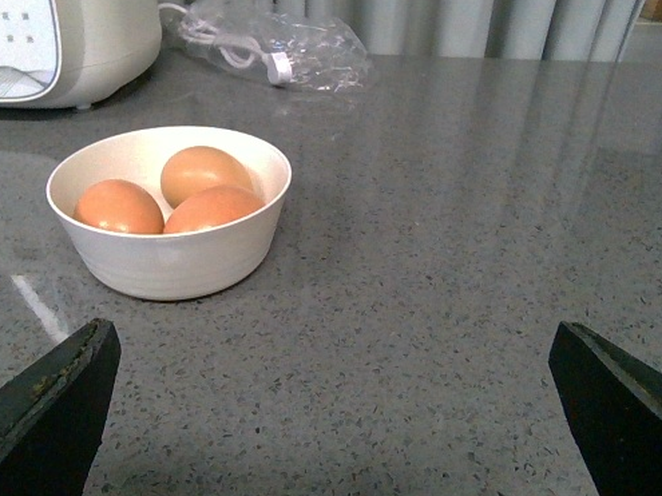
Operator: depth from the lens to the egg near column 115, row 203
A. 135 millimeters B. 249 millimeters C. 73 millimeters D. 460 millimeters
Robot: B
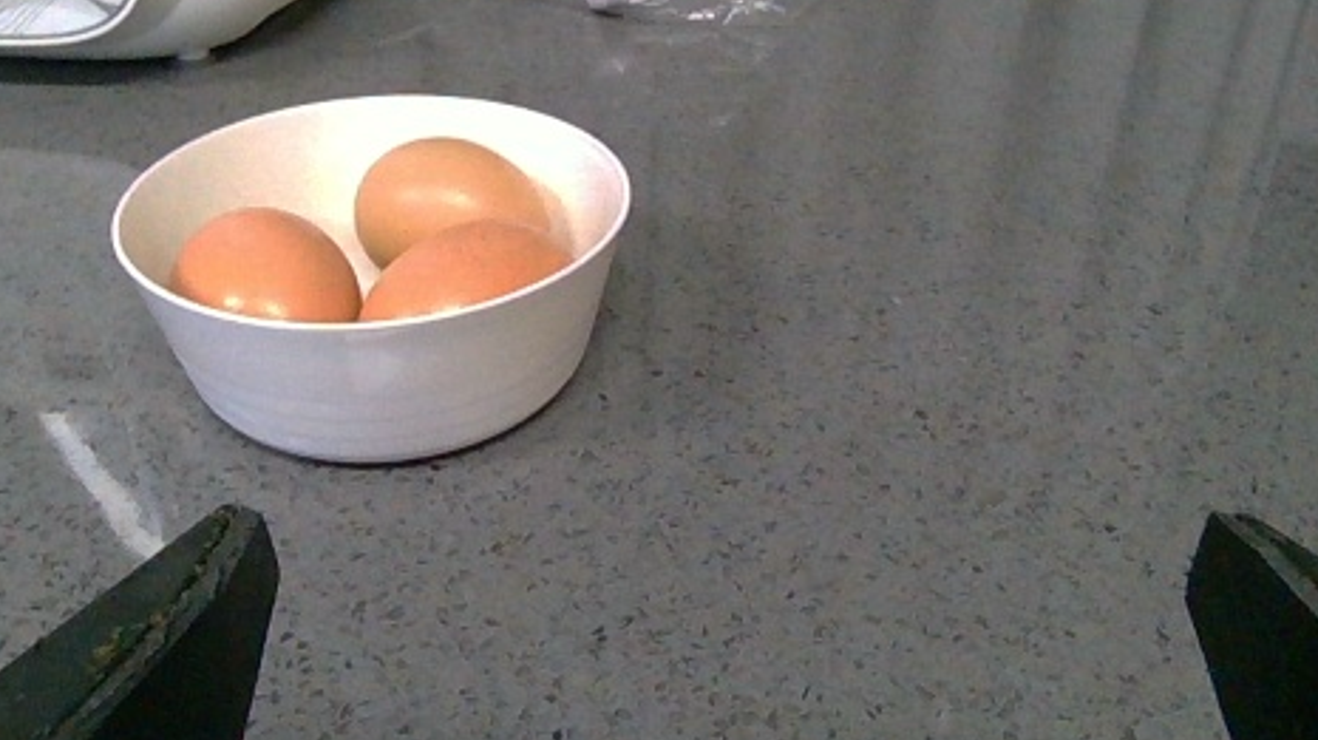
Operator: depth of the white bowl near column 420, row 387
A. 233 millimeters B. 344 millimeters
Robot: A
